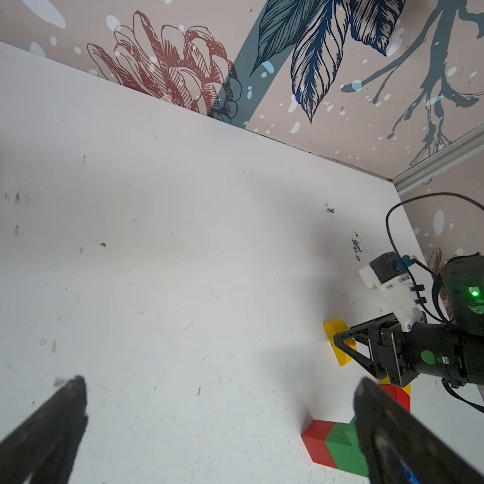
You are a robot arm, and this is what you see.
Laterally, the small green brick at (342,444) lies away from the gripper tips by 5.3 inches to the right.
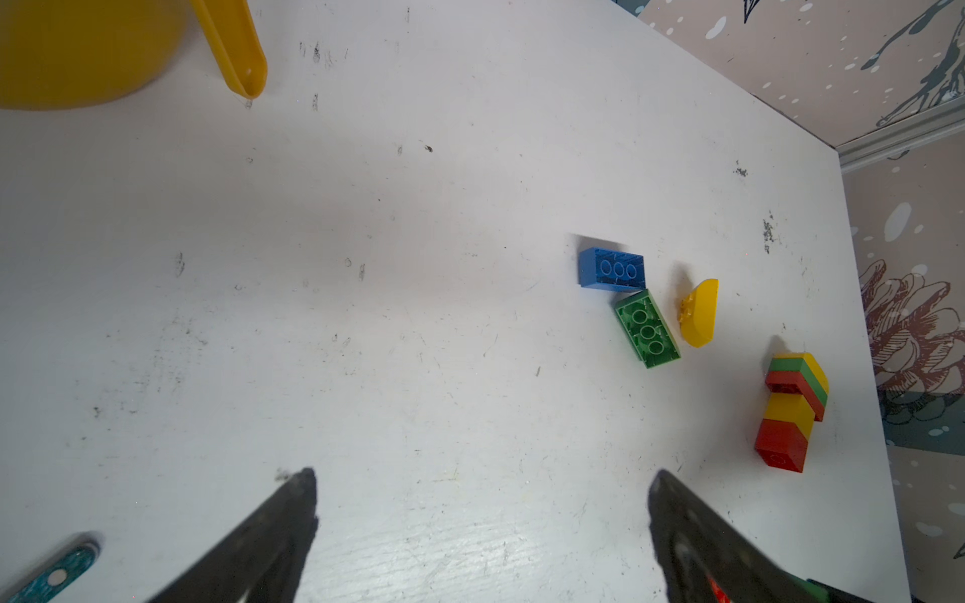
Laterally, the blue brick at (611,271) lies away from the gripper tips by 4.7 inches to the right.
